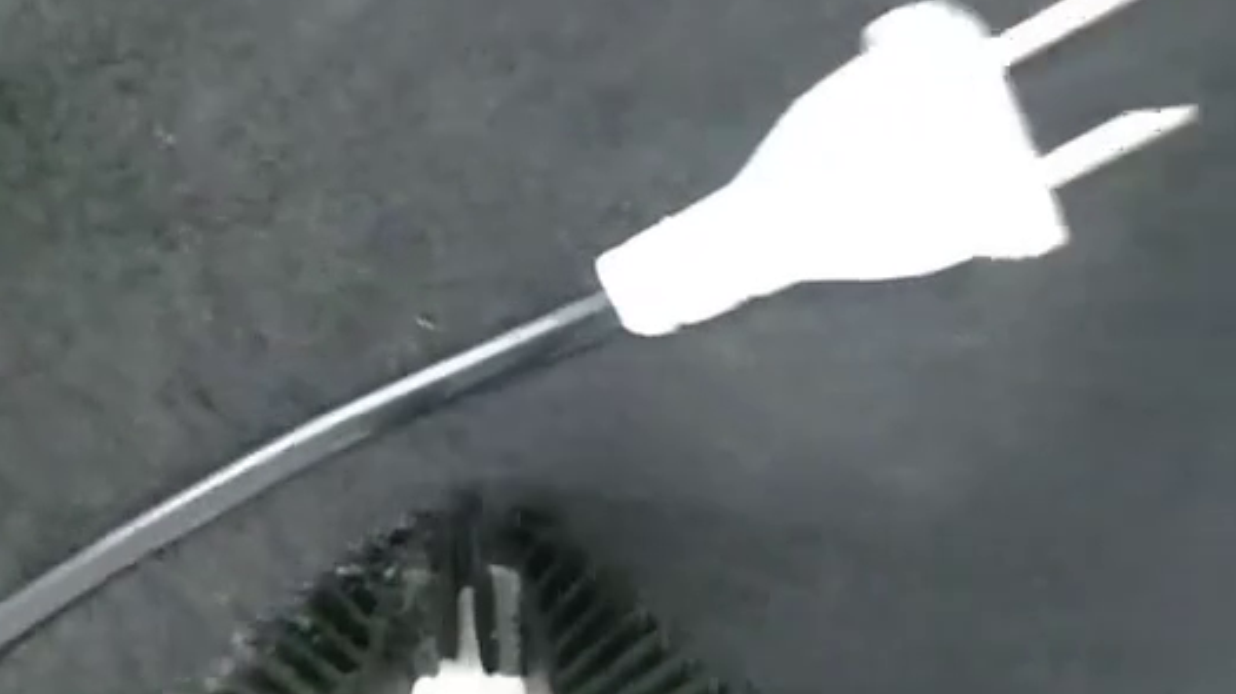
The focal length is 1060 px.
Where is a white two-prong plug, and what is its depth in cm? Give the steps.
Position in the image: (900, 168)
Edges: (864, 36), (914, 276)
Span in pixels = √((914 − 864)² + (276 − 36)²) = 245 px
Real span ≈ 2.6 cm
Depth = focal length × real span ÷ span in pixels = 1060 × 2.6 ÷ 245 = 11.2 cm
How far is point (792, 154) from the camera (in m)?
0.114
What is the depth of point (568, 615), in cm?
11.4
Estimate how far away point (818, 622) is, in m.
0.137
